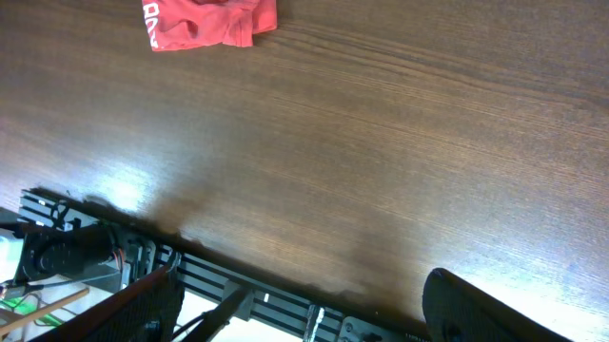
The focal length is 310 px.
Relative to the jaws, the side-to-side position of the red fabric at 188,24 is 162 mm left.
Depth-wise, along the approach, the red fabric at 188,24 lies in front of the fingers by 405 mm.
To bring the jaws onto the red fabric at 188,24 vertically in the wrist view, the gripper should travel 80 mm up.
